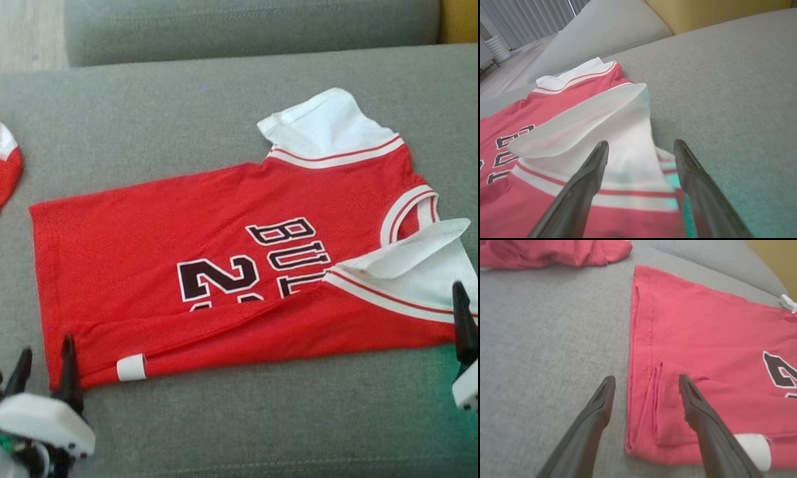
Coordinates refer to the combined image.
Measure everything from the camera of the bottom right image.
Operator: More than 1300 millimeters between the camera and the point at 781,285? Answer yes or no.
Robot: No.
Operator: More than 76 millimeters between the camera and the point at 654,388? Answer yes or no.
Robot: Yes.
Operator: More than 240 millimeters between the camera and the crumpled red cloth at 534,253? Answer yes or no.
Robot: No.
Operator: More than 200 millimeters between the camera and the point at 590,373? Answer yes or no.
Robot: No.
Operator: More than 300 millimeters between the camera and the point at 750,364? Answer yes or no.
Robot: No.
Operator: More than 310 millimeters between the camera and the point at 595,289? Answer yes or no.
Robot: No.
